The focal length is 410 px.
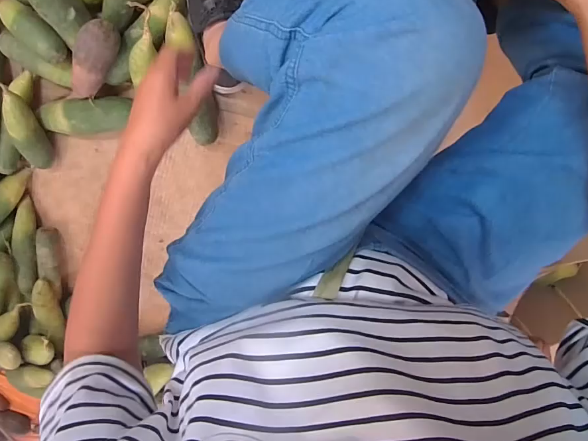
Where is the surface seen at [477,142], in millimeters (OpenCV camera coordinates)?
(206, -80, 418)

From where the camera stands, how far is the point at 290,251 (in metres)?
0.30

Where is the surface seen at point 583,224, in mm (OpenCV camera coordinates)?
(279, 18, 323)

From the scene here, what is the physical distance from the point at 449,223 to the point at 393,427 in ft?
0.85

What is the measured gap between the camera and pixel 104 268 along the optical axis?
326 mm

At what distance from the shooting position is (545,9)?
40.8 centimetres

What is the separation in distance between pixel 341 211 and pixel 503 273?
234mm

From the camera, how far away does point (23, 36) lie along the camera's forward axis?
19.31 inches

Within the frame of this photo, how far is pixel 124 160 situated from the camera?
0.33m

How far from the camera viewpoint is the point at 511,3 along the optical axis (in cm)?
47.7

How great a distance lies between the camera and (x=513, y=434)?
7.42 inches

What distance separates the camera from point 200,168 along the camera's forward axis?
2.203ft

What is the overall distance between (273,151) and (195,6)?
39.4cm

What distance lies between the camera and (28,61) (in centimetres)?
53.0

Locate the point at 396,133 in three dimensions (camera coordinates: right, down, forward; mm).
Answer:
(60, -49, 228)
